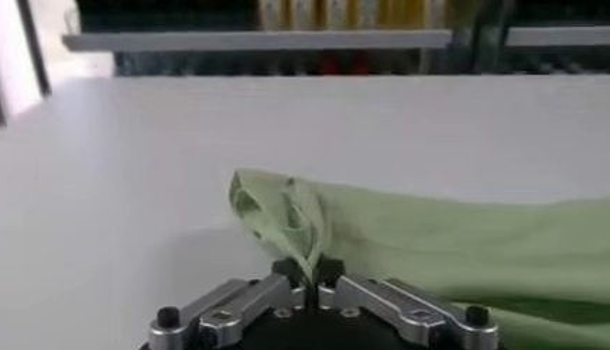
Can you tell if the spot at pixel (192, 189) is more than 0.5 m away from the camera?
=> no
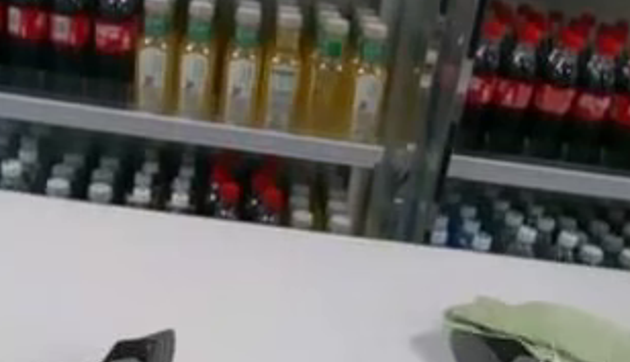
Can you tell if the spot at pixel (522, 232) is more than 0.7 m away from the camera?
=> yes
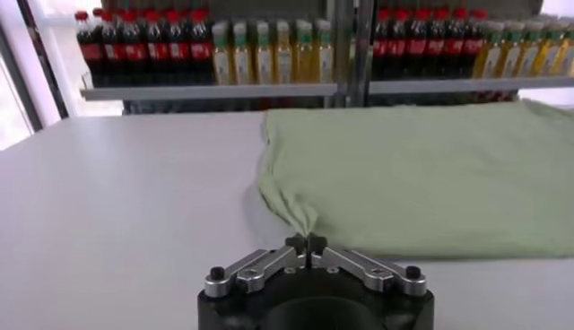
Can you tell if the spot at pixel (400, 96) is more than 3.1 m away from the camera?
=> no
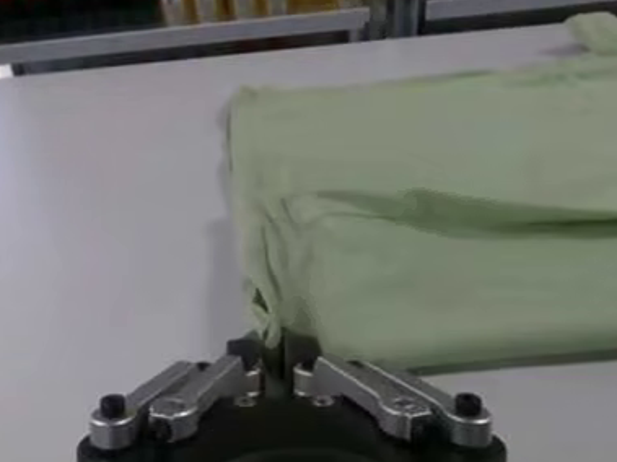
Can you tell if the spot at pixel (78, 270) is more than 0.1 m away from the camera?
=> yes
